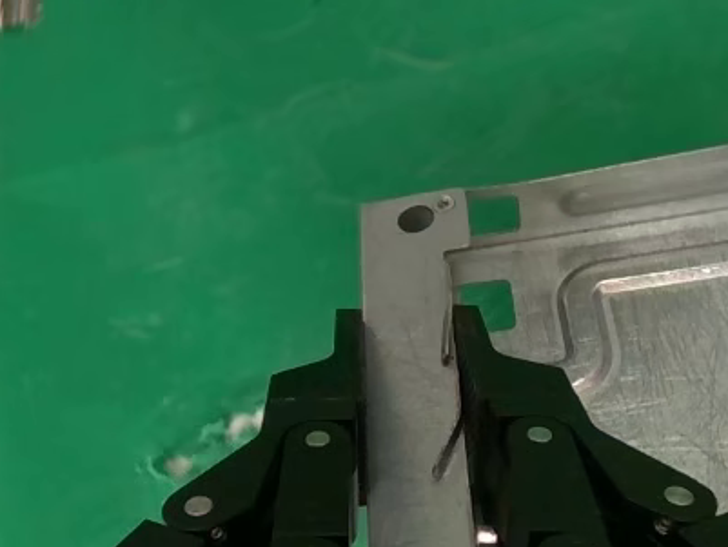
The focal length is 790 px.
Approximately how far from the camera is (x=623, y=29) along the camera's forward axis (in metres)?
0.260

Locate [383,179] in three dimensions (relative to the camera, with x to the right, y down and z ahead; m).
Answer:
(0.007, -0.031, 0.267)

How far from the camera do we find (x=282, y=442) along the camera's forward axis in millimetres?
123

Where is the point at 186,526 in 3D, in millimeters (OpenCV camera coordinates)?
(-24, 34, 104)

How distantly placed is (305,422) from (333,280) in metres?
0.134

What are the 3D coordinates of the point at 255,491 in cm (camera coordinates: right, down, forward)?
(-1.6, 3.1, 11.1)

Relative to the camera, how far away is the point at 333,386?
13.7 centimetres

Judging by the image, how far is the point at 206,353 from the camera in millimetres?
264

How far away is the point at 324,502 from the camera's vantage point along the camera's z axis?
106 millimetres

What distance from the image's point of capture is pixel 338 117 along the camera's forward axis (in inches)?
11.11

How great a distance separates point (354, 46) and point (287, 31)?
0.097 ft

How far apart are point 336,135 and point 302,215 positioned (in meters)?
0.032

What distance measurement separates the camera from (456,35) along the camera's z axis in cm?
28.0

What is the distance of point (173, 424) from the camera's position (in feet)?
0.847

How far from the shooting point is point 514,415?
0.125m
